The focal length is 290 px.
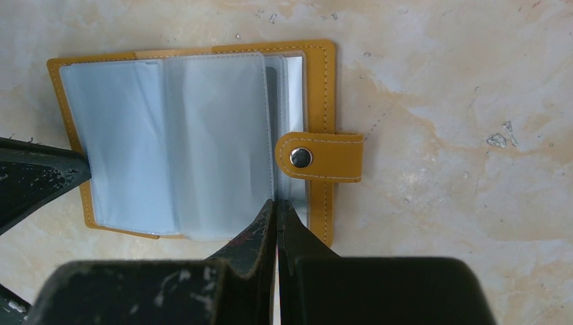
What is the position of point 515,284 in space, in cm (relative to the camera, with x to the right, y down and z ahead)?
(11.0, 5.8, 13.8)

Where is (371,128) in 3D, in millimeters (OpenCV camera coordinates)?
(40, -17, 137)

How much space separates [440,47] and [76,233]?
24.1 centimetres

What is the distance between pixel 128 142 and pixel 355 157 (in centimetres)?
12.5

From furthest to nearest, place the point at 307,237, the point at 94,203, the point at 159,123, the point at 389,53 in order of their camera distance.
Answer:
the point at 94,203 → the point at 159,123 → the point at 389,53 → the point at 307,237

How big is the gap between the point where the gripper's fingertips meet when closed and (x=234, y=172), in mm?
28

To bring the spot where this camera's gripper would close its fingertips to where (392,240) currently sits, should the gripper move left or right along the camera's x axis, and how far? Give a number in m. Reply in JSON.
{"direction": "right", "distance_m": 0.057}

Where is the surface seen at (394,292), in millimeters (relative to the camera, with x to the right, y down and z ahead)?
(12, 14, 32)

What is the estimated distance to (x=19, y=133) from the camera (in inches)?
7.37

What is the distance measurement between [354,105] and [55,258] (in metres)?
0.231

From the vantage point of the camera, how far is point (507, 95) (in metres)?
0.121

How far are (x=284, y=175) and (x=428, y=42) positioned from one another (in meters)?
0.088

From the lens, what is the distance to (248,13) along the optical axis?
13.8 cm

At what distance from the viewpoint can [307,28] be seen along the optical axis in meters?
0.133

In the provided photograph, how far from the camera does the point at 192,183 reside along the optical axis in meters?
0.160

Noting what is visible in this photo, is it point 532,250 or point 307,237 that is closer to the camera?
point 307,237

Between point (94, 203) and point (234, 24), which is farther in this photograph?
point (94, 203)

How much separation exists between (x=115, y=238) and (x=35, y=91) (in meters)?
0.103

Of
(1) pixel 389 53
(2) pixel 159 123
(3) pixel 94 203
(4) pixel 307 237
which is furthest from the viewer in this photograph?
(3) pixel 94 203

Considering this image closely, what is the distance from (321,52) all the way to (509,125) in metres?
0.087

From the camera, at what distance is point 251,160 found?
0.149 meters

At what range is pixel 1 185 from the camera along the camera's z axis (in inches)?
5.68

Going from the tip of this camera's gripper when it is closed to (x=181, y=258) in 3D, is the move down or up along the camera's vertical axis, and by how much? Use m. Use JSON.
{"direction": "down", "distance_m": 0.038}

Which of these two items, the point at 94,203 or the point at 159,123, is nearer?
the point at 159,123

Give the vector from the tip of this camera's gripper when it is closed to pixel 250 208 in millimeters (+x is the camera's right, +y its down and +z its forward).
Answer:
(-15, 3, 7)

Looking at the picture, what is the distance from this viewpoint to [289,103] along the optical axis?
5.49 inches

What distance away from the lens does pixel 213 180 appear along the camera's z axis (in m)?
0.156
